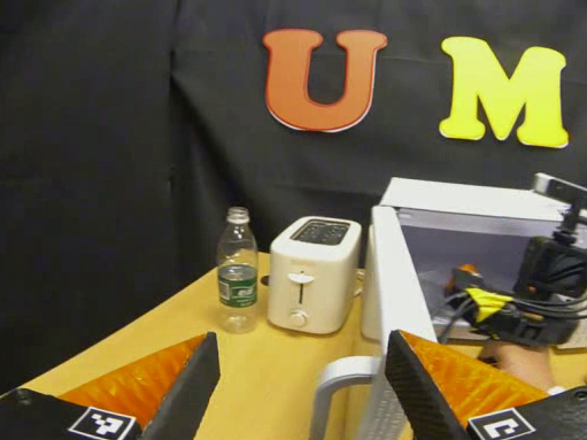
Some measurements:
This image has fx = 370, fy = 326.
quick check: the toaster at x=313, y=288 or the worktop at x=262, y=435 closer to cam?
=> The worktop.
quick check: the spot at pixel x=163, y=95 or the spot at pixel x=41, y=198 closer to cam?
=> The spot at pixel x=41, y=198.
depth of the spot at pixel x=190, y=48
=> 834 mm.
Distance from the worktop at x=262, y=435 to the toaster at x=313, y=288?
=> 251 mm.
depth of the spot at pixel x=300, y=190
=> 890 mm.
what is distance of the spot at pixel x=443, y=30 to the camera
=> 729 mm.
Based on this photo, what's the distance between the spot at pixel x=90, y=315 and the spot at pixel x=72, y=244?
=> 217 mm.
